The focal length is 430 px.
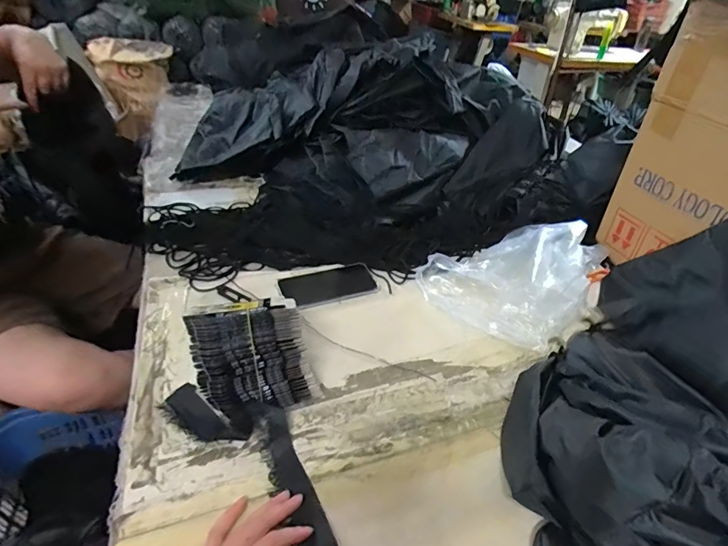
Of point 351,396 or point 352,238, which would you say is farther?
point 352,238

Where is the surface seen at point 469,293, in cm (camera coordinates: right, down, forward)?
(18.0, 3.5, 72.5)

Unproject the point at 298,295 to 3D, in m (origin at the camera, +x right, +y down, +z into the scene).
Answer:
(-0.100, 0.035, 0.694)

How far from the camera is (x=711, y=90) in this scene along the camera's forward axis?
57.9 centimetres

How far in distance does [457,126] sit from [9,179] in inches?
46.26

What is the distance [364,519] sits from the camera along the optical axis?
1.433 ft

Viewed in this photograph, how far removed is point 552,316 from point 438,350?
0.554 ft

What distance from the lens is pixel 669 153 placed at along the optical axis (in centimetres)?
66.3

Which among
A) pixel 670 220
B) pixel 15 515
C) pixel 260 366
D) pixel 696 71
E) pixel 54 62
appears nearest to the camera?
pixel 260 366

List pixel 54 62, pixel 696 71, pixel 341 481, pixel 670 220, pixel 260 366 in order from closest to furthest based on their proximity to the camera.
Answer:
pixel 341 481 → pixel 260 366 → pixel 696 71 → pixel 670 220 → pixel 54 62

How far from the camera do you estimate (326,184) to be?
2.770ft

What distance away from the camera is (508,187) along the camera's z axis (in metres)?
0.91

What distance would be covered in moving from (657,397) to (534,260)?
0.982 ft

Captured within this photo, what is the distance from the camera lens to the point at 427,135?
0.89 meters

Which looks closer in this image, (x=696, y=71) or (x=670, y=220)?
(x=696, y=71)

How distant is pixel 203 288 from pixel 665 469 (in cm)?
63.5

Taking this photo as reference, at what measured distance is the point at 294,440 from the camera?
500 mm

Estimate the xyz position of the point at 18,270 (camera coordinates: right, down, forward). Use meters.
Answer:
(-0.715, -0.006, 0.979)

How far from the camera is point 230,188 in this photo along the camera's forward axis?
997 mm

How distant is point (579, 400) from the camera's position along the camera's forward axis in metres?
0.43

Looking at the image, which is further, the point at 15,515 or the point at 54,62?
the point at 15,515

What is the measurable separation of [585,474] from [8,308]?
0.99 m

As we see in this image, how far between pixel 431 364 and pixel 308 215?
14.30 inches
